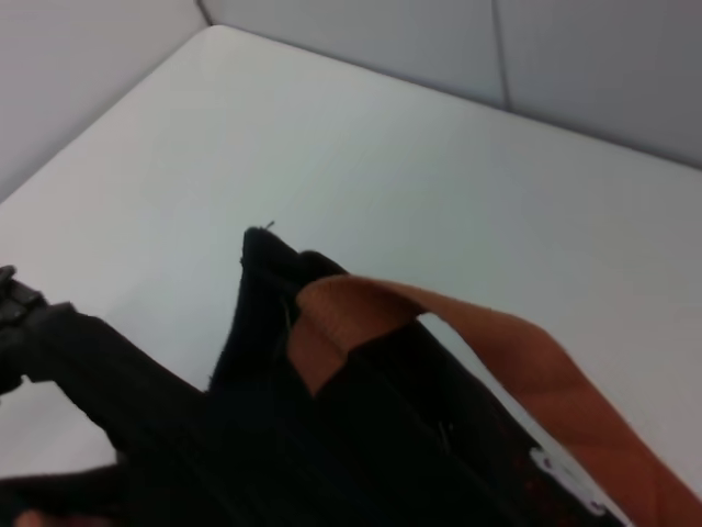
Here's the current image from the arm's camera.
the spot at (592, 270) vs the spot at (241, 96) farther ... The spot at (241, 96).
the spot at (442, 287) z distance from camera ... 17.2 inches.
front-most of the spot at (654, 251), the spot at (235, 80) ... The spot at (654, 251).
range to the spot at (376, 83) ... 23.1 inches.
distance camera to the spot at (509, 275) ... 16.7 inches.
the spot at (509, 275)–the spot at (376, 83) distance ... 9.6 inches.
